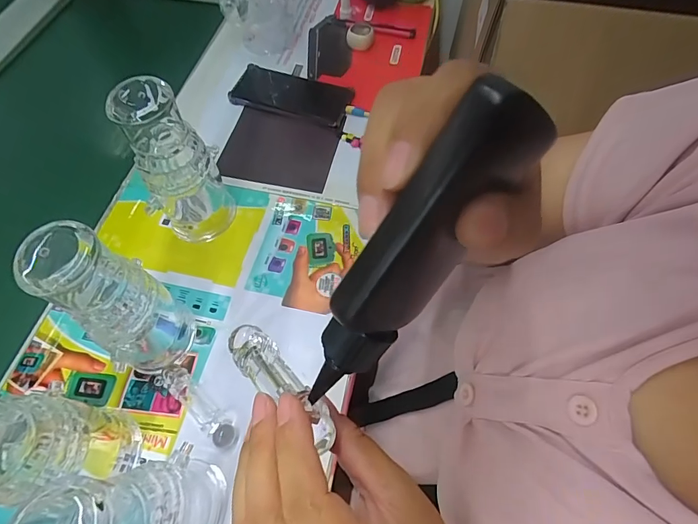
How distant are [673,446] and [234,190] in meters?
0.461

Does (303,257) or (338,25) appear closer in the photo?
(303,257)

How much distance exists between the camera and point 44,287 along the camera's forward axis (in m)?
0.255

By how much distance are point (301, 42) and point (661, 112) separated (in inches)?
21.05

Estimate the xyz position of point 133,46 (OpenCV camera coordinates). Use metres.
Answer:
(-0.366, -0.365, 0.677)

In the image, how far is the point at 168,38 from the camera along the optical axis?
0.674m

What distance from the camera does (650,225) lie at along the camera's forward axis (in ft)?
0.723

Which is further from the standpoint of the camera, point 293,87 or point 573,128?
point 293,87

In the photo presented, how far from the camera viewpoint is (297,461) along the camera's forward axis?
0.494 ft

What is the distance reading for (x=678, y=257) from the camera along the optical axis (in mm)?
205

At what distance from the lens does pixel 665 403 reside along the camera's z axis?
0.633ft

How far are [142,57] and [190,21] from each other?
106mm

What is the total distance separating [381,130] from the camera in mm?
130

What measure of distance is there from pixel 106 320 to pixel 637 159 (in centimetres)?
38.4

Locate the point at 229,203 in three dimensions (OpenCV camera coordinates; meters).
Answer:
(-0.147, -0.072, 0.490)

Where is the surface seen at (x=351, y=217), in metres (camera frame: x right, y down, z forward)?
(0.002, -0.053, 0.481)

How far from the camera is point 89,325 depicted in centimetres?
29.6

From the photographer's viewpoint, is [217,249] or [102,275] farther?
[217,249]

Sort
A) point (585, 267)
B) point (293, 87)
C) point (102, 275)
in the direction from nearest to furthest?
1. point (585, 267)
2. point (102, 275)
3. point (293, 87)

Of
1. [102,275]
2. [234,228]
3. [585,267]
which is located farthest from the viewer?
[234,228]

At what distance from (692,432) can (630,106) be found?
21.2cm

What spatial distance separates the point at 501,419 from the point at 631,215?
150 mm

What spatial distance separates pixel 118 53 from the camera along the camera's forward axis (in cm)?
68.2
